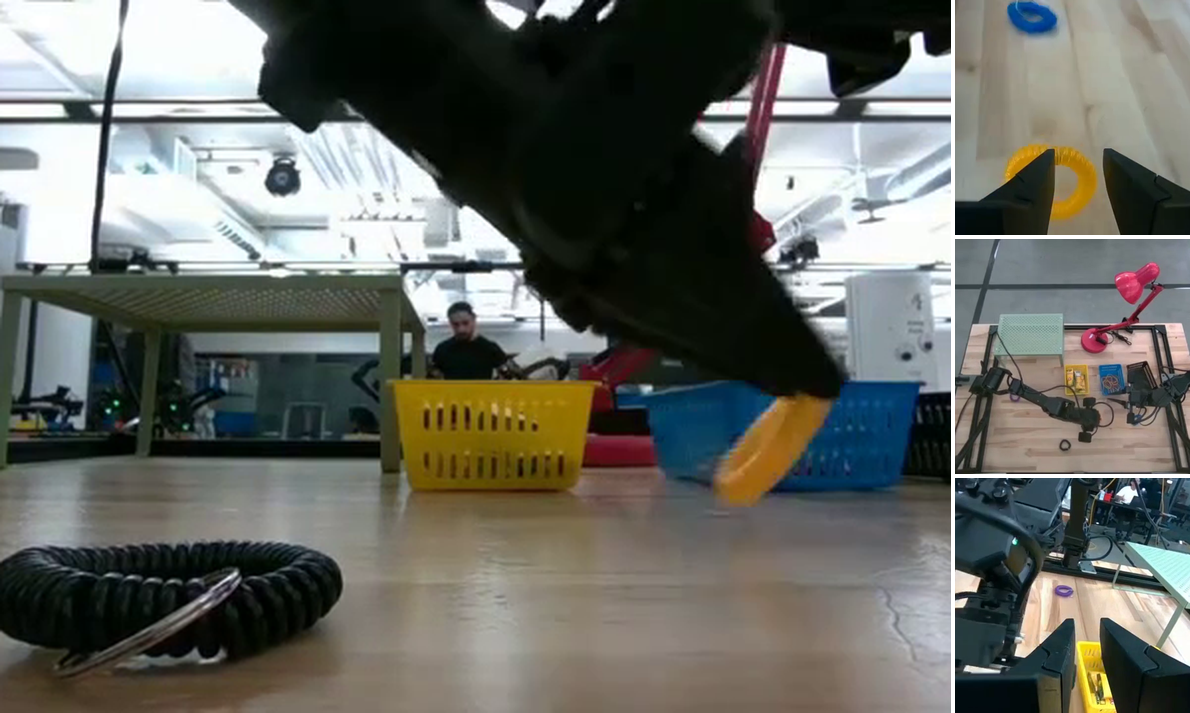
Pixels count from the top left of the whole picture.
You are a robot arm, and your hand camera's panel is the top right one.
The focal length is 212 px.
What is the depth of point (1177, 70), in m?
0.19
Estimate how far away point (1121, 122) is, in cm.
16.7
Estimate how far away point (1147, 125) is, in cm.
16.5
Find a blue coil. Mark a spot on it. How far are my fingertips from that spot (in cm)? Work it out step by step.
Where the fingertips would meet: pixel (1081, 156), depth ≈ 11.0 cm
Blue coil: pixel (1032, 16), depth ≈ 23.0 cm
Forward = object depth − fingertip depth = 23.0 − 11.0 = 12.0 cm
Right of the fingertips ≈ -4.2 cm
Down from the fingertips ≈ -13.2 cm
Total distance = √(forward² + right² + down²) = √(12.0² + (-4.2)² + (-13.2)²) = 18.3 cm
